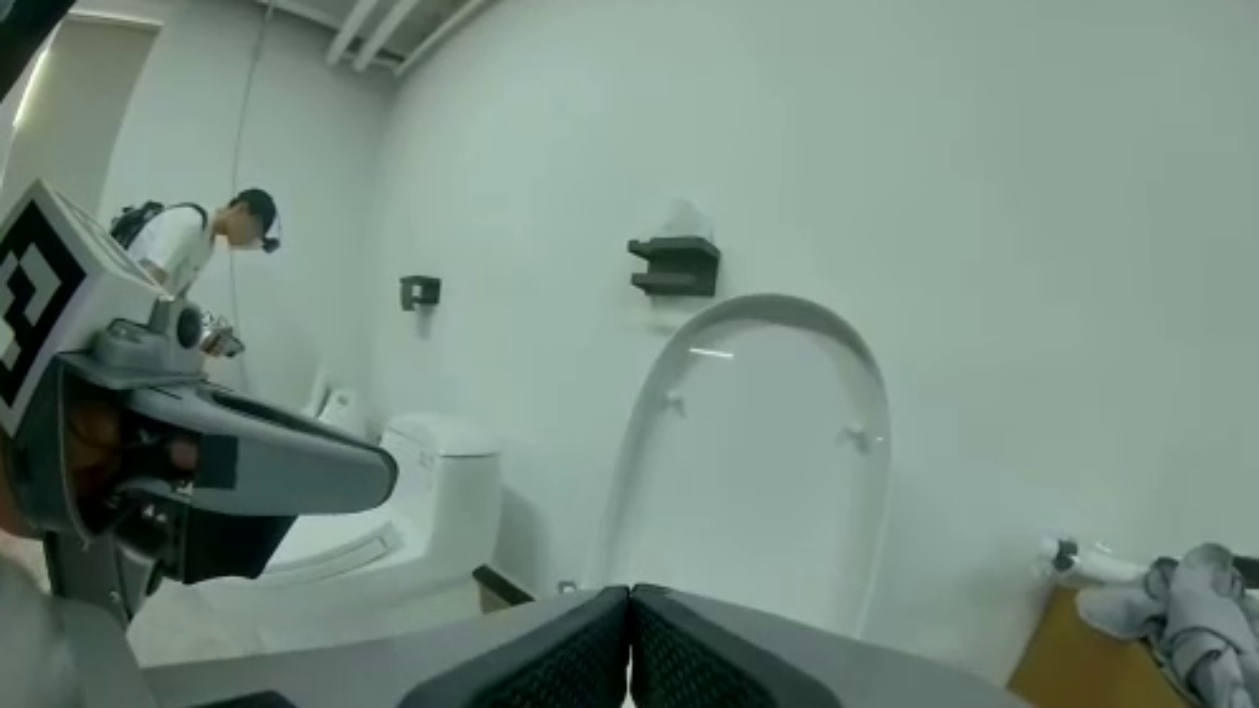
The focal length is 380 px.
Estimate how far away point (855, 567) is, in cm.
41.1
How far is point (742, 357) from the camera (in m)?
0.535
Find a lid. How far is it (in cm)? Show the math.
Position in the image: (759, 476)
Opposite edges: (627, 425), (887, 477)
Size in the image = sqrt((887 - 627)**2 + (477 - 425)**2) = 265 px
Actual size ~ 36.1 cm
Depth = focal length * actual size / size in the image = 380 * 36.1 / 265 = 51.8 cm
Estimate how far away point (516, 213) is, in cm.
113.7
